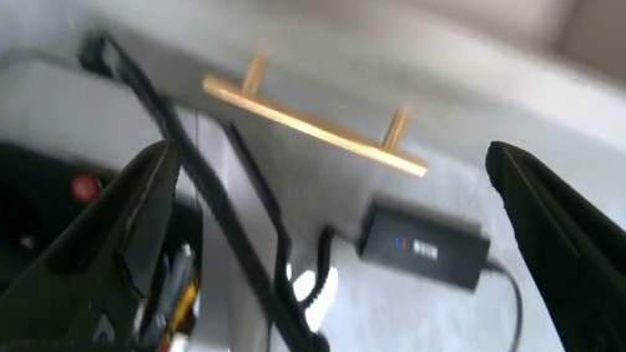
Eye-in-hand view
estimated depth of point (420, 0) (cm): 33.5
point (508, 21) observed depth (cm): 33.8
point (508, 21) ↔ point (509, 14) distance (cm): 0.6
